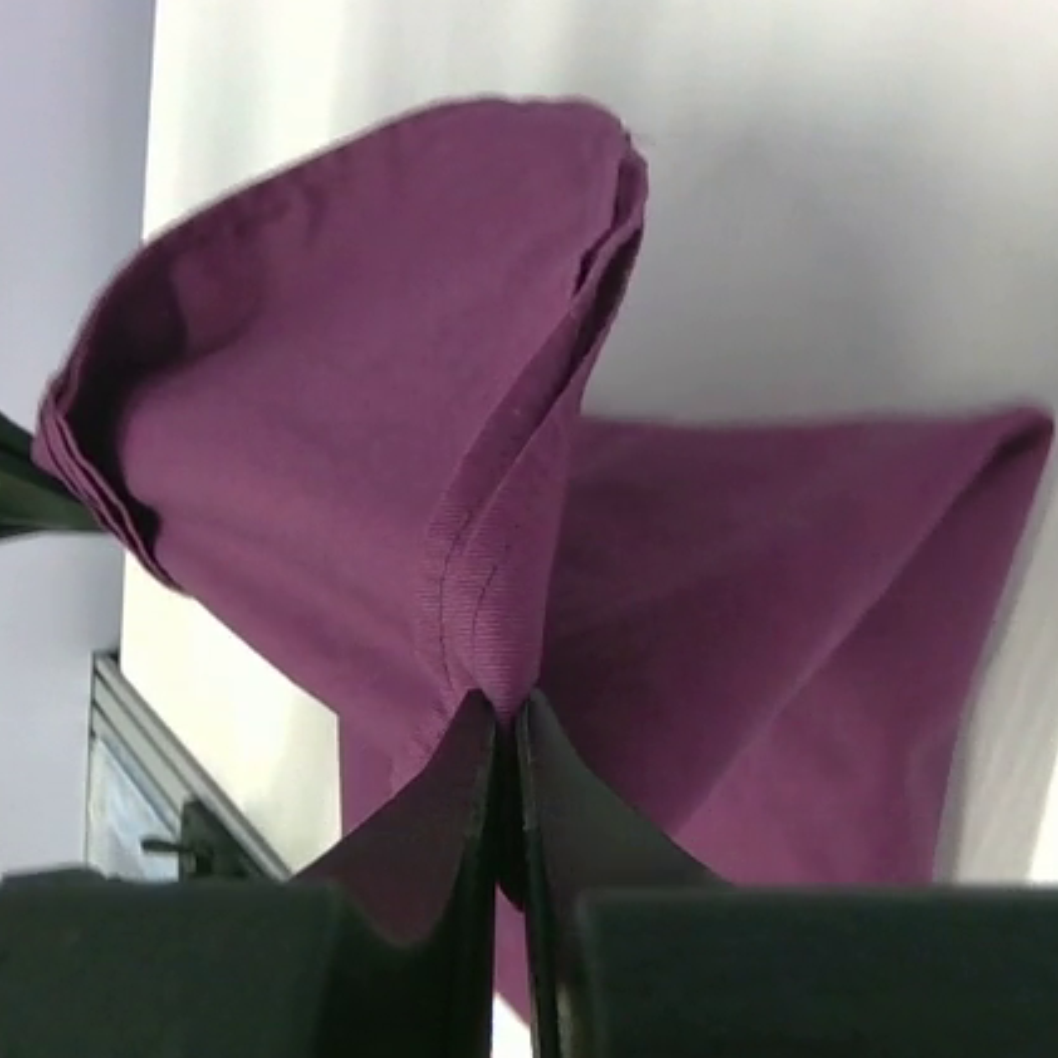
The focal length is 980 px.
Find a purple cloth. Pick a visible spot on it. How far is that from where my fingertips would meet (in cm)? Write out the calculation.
Where the fingertips would meet: at (512, 709), depth ≈ 14.9 cm
Purple cloth: at (315, 403), depth ≈ 24.1 cm
Forward = object depth − fingertip depth = 24.1 − 14.9 = 9.2 cm
Right of the fingertips ≈ -4.9 cm
Down from the fingertips ≈ -6.3 cm
Distance = √(forward² + right² + down²) = √(9.2² + (-4.9)² + (-6.3)²) = 12.2 cm
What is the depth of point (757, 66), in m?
0.298
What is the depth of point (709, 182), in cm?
31.4
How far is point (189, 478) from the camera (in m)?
0.246
